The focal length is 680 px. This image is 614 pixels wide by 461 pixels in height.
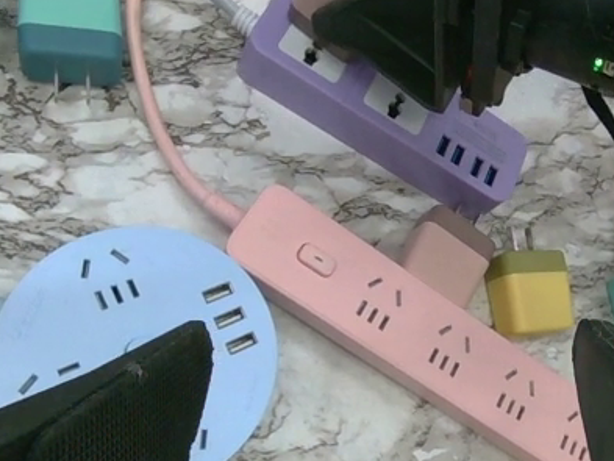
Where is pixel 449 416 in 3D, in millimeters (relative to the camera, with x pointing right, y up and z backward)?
(74, -96, -341)

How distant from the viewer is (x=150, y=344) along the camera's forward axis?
0.433 feet

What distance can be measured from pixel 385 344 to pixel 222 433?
0.270ft

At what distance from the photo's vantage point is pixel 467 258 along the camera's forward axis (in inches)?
13.42

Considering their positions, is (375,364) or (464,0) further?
(375,364)

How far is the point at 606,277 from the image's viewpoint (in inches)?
15.65

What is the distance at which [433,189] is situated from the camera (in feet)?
1.204

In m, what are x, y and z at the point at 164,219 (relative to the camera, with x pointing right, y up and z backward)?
(-0.064, 0.005, -0.332)

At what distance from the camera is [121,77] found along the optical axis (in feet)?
1.116

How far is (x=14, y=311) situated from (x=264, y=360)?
96mm

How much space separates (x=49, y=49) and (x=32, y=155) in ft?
0.154

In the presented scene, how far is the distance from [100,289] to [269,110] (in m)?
0.133

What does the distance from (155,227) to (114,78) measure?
0.083 metres

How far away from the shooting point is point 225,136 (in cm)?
35.4

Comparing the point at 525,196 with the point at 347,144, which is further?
the point at 525,196

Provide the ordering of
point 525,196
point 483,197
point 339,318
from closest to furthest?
point 339,318, point 483,197, point 525,196

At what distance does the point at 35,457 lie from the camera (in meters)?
0.086

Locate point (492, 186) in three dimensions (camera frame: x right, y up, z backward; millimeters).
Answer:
(100, 24, -354)

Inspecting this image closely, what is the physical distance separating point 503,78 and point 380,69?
6.6 centimetres

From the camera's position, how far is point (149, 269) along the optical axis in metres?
0.294

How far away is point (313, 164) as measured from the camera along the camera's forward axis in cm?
36.3

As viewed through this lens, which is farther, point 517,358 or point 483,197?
point 483,197

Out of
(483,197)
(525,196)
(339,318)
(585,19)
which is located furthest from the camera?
(525,196)
